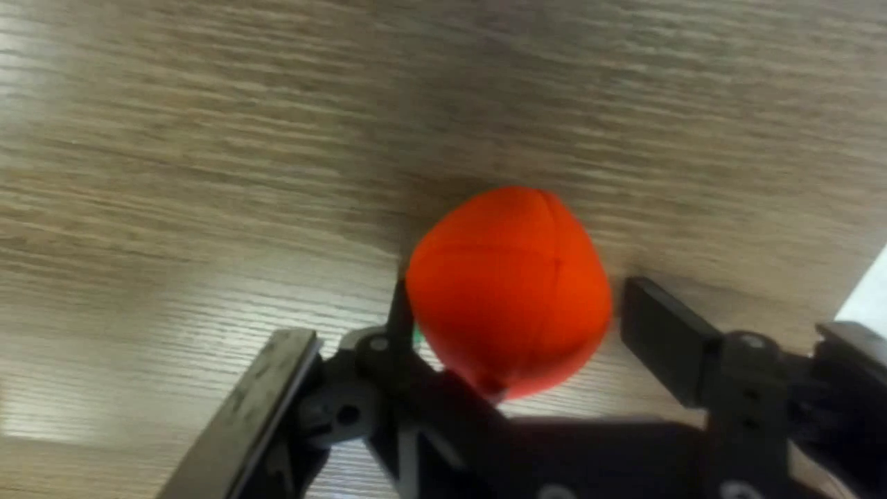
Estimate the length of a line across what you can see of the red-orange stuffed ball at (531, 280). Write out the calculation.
Actual size ≈ 4.9 cm
Opposite edges: (430, 344), (592, 243)
Size in pixels = √((592 − 430)² + (344 − 243)²) = 191 px
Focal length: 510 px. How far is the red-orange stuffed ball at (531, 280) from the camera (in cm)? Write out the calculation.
Depth = focal length × actual size ÷ size in pixels = 510 × 4.9 ÷ 191 = 13.1 cm
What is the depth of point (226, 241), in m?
0.157
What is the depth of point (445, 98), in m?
0.134
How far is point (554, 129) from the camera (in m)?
0.137
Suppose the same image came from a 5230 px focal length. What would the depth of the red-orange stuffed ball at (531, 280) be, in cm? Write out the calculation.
Depth = focal length × actual size ÷ size in pixels = 5230 × 4.9 ÷ 191 = 134.2 cm
